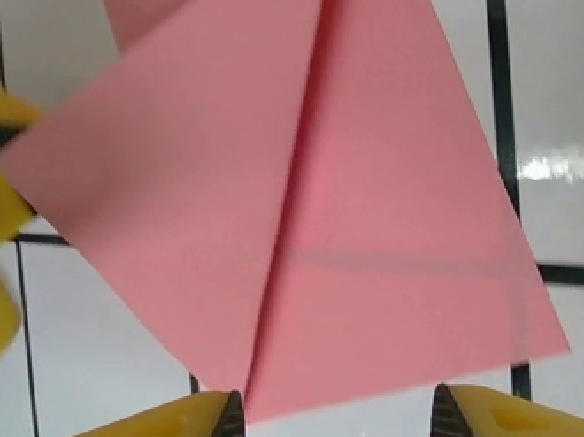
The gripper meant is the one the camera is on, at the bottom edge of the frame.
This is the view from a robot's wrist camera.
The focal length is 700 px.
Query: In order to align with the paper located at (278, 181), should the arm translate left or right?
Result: left
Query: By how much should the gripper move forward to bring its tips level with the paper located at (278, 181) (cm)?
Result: 7.9 centimetres
